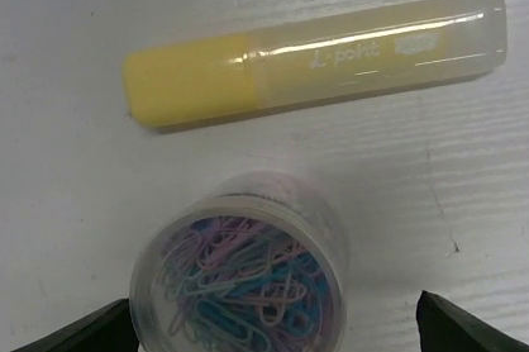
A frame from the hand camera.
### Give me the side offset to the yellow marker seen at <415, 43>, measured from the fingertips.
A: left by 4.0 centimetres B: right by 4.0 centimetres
B: right by 4.0 centimetres

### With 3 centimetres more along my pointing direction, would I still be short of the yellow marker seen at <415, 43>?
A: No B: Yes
B: Yes

